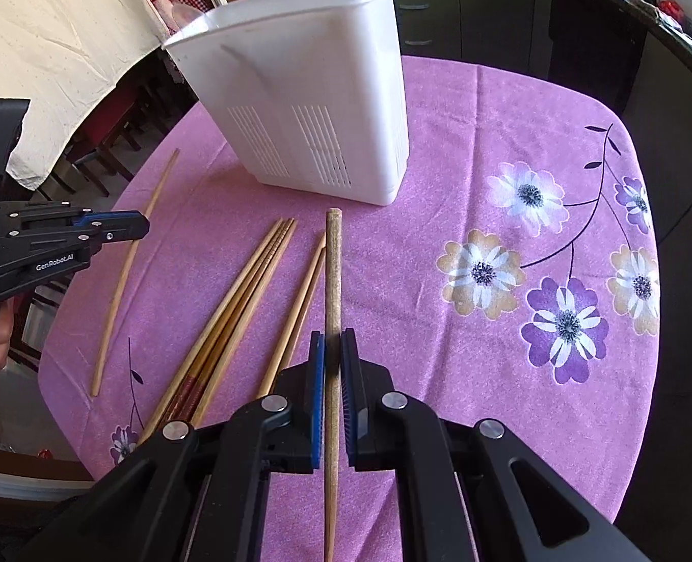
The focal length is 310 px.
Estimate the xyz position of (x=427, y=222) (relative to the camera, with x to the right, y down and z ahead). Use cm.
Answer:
(6.0, -4.3, 22.5)

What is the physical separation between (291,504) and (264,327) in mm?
125

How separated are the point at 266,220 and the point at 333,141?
3.94 inches

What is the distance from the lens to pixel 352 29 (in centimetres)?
10.5

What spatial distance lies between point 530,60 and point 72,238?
198.5 cm

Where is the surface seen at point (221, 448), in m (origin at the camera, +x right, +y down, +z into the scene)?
(-0.029, 0.040, 0.062)

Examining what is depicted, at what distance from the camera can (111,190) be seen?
5.278ft

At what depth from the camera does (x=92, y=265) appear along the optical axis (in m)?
0.29

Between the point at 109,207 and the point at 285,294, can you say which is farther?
the point at 109,207

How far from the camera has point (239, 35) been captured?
0.12 metres

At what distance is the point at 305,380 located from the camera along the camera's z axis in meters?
0.10

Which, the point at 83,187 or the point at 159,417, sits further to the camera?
the point at 83,187

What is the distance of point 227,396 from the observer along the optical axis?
7.86 inches

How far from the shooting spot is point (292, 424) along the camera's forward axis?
0.256 feet

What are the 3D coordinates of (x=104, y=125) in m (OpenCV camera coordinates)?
(-1.250, -0.801, 1.124)

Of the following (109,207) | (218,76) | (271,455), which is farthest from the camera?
(109,207)

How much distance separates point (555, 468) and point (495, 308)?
0.12 metres

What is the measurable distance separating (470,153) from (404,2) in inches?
59.07

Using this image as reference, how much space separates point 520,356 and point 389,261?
111 mm

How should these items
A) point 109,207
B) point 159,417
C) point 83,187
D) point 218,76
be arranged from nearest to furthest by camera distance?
point 218,76 → point 159,417 → point 109,207 → point 83,187

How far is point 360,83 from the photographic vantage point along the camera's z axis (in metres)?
0.13

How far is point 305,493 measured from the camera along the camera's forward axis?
0.16m

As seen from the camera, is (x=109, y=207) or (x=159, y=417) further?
(x=109, y=207)
